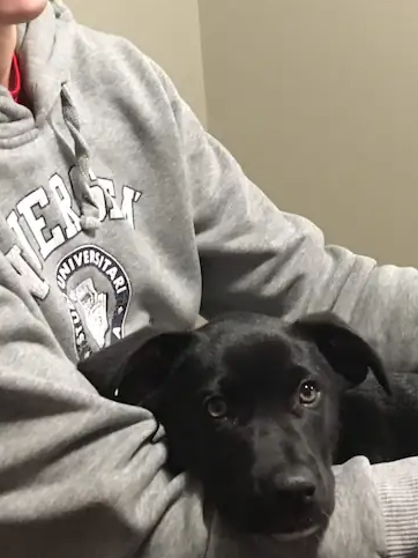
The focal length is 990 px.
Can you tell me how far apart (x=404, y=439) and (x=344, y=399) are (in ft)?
0.26

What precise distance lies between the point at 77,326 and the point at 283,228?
36cm

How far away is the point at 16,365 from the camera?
757 mm

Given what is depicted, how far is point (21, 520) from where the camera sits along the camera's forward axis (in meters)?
0.72

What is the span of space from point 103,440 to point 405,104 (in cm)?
124

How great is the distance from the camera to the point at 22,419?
0.74 metres

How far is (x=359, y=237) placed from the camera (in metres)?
2.00

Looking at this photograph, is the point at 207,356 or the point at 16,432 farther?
the point at 207,356

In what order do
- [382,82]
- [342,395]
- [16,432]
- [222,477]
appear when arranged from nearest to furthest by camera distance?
[16,432]
[222,477]
[342,395]
[382,82]

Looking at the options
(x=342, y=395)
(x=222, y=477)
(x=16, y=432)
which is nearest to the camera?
(x=16, y=432)

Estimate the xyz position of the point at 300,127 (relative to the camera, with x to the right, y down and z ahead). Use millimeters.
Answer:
(183, -302, 1958)

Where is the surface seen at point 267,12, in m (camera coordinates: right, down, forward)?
(0.11, -0.52, 1.90)

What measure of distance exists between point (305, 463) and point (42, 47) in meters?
0.50

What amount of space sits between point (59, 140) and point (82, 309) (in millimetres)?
173

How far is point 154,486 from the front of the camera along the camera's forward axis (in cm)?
77

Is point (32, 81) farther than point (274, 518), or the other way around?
point (32, 81)

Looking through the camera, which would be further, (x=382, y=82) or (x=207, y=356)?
(x=382, y=82)

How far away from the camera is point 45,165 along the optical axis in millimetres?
952

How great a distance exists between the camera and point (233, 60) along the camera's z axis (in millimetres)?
1981

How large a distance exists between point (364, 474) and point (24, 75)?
525mm

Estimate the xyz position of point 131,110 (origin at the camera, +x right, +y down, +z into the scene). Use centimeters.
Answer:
(-9, -19, 108)

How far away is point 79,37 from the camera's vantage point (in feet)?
3.65

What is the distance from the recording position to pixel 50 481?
730 mm
